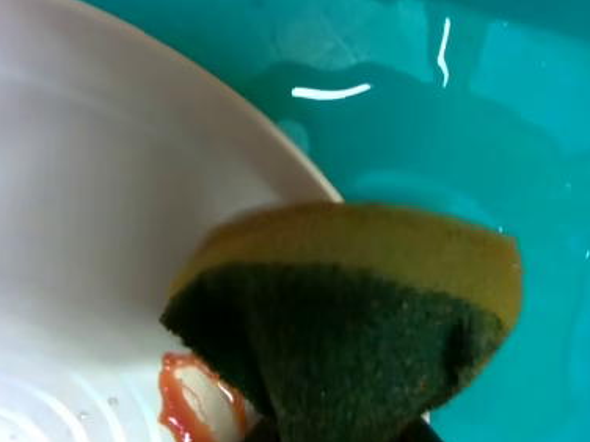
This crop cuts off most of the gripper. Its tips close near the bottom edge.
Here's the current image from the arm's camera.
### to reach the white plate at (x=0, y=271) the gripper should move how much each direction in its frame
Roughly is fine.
It needs 61mm to the left, 31mm up and 9mm forward.

